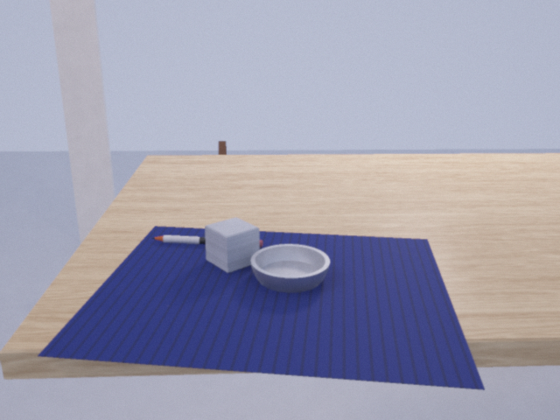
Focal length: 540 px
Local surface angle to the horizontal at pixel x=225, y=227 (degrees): 0°
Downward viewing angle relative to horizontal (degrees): 20°
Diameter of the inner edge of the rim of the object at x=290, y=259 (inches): 3 inches
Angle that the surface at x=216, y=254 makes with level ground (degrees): 90°
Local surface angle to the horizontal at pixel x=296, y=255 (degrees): 71°
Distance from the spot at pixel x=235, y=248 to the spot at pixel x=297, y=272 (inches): 3 inches
